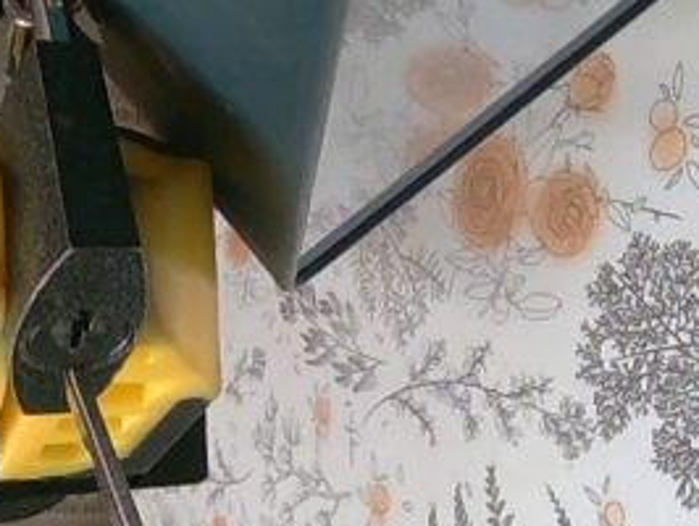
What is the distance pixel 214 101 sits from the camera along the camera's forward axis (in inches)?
4.19

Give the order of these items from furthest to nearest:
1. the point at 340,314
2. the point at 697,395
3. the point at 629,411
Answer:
the point at 340,314 > the point at 629,411 > the point at 697,395

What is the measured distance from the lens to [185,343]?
12.5 centimetres

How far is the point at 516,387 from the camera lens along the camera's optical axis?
0.344 m

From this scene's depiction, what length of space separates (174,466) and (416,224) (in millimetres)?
231

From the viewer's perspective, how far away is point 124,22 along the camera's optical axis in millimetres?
114

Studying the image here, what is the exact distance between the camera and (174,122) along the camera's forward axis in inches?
5.18

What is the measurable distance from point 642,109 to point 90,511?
600mm

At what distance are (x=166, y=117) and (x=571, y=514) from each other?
0.738 feet

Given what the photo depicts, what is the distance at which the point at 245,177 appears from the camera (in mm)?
123

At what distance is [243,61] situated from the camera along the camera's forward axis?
8.7 cm

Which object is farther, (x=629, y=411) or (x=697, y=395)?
(x=629, y=411)

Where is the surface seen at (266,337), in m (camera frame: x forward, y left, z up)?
(0.515, 0.043, -0.037)

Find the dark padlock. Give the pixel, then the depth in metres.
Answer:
(72, 251), 0.093 metres

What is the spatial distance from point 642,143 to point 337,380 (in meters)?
0.188

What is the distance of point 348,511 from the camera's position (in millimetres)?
431

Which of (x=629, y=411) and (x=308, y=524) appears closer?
(x=629, y=411)

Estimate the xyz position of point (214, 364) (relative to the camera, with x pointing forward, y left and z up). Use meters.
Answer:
(0.132, 0.018, -0.013)

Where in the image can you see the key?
[119, 487]
